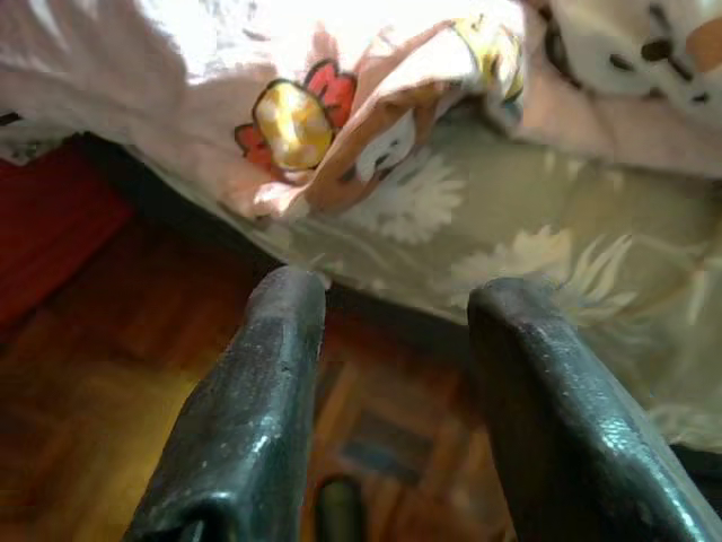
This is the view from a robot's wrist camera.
quick q: the surface at (292, 368) farther from cam than the surface at (207, 134)?
A. No
B. Yes
A
quick q: the surface at (463, 439) farther from cam than the surface at (520, 181)?
A. No
B. Yes
B
quick q: the surface at (166, 254) farther from cam than the surface at (401, 501)?
A. Yes
B. No
A
In this picture, how far from the camera is the surface at (350, 164)?
A. 12 inches
B. 23 inches
A
